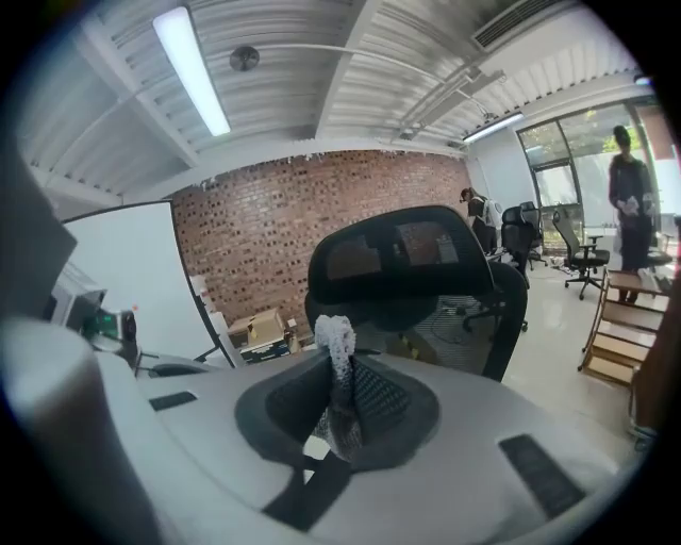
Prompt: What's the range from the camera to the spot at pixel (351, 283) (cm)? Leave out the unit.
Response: 31.8

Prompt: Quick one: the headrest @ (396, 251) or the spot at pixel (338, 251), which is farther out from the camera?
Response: spot at pixel (338, 251)

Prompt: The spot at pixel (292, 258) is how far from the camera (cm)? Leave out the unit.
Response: 176.7

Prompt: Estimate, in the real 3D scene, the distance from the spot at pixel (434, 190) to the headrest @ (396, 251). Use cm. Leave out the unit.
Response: 283.4

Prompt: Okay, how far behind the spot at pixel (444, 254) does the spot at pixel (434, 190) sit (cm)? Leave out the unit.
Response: 208.6

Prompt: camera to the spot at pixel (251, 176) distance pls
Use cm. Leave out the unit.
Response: 154.9

